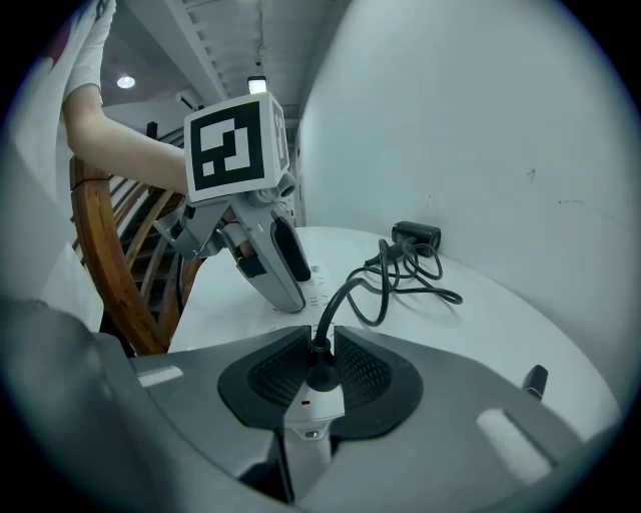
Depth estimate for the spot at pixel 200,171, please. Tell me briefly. It's 77mm away.
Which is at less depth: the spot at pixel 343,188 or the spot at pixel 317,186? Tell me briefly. The nearer one is the spot at pixel 343,188.
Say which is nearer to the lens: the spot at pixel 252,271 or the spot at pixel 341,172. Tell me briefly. Going with the spot at pixel 252,271.
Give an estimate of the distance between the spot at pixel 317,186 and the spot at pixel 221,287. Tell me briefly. Estimated: 1537mm.
